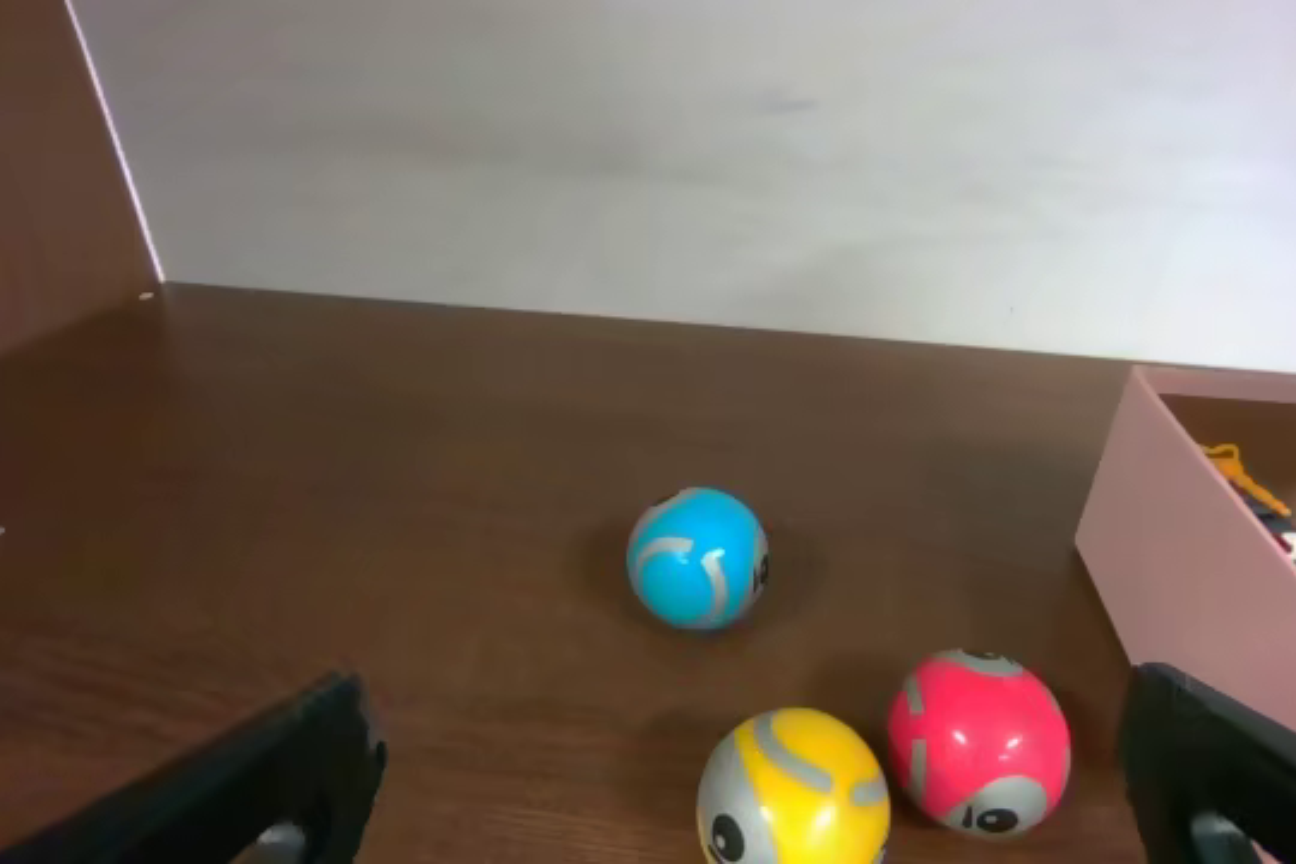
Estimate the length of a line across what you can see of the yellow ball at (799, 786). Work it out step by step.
Real span ≈ 5.5 cm
Edge pixels: (702, 786), (884, 786)
Span in pixels = 884 − 702 = 182 px
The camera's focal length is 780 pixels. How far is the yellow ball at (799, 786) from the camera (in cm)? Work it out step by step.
Depth = focal length × real span ÷ span in pixels = 780 × 5.5 ÷ 182 = 23.6 cm
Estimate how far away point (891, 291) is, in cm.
61.6
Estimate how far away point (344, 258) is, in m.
0.651
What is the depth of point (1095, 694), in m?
0.322
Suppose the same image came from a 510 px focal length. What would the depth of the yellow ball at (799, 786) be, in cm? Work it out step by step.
Depth = focal length × real span ÷ span in pixels = 510 × 5.5 ÷ 182 = 15.4 cm
